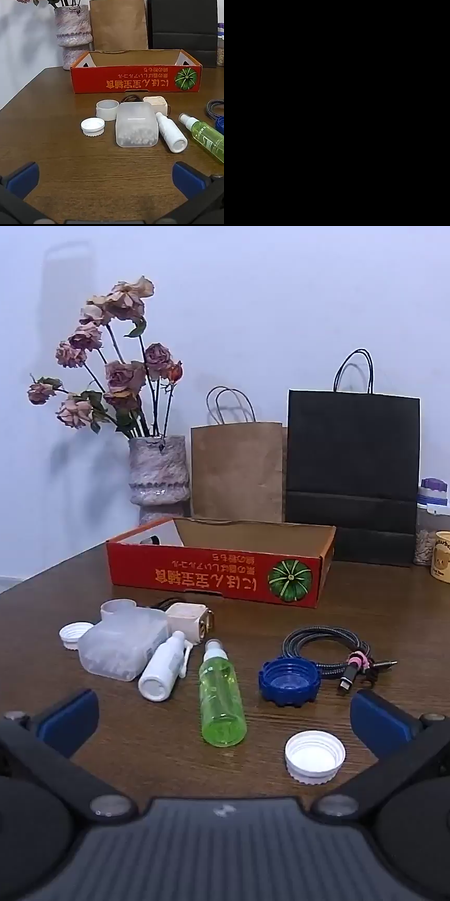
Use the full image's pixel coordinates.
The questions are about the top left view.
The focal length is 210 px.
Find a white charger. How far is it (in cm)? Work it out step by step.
Location: (155, 104)
Opposite edges: (150, 96), (168, 113)
Size in pixels = sqrt((168 - 150)**2 + (113 - 96)**2) = 25 px
True size ~ 5.0 cm
Distance = focal length * true size / size in pixels = 210 * 5.0 / 25 = 42.0 cm
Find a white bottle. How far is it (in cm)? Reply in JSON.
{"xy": [172, 133], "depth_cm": 30.6}
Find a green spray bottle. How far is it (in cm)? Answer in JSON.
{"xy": [211, 139], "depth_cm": 28.2}
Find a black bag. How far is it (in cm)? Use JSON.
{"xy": [183, 17], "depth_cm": 66.5}
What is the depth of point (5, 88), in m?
0.949
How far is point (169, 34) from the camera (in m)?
0.695
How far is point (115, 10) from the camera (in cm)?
72.2
